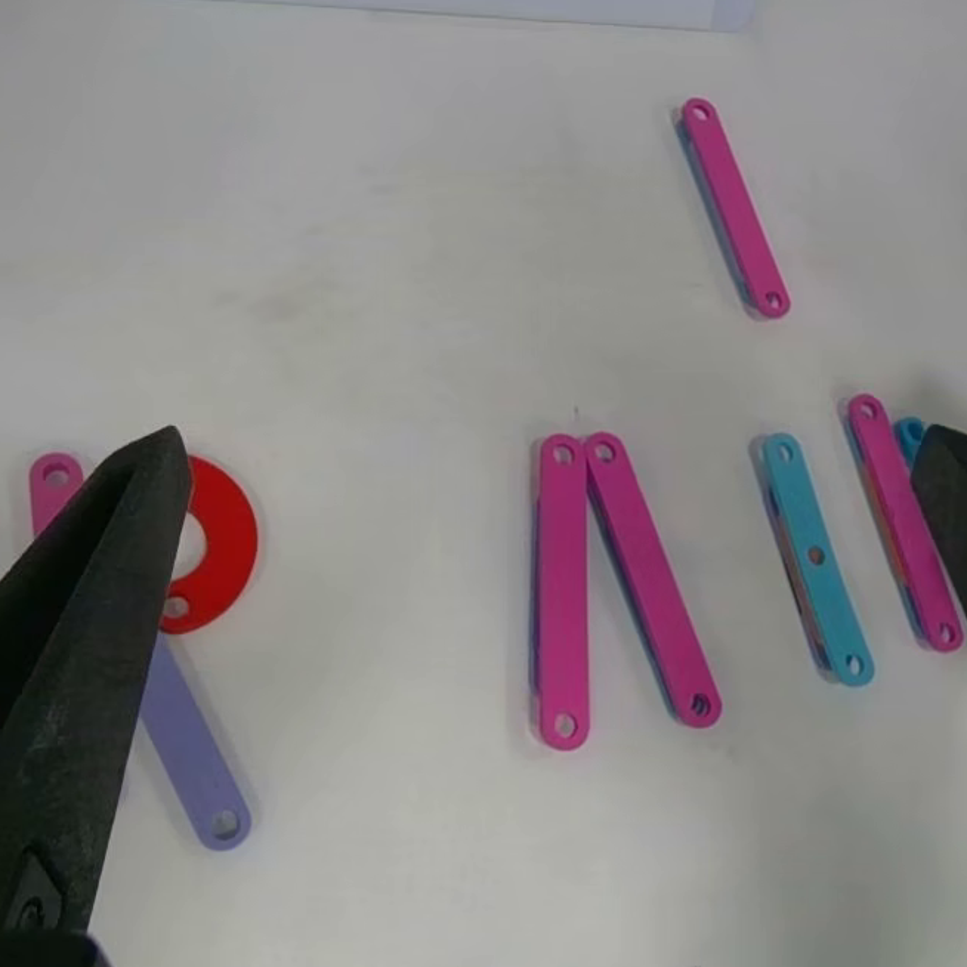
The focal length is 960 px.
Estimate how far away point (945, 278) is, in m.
0.531
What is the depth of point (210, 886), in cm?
31.4
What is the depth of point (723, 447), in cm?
44.2
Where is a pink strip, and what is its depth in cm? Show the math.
Position in the image: (669, 635)
Edges: (593, 436), (705, 727)
Apparent span = sqrt((705 - 593)^2 + (727 - 436)^2) = 312 px
True span: about 12.9 cm
Depth = focal length * true span / apparent span = 960 * 12.9 / 312 = 39.7 cm
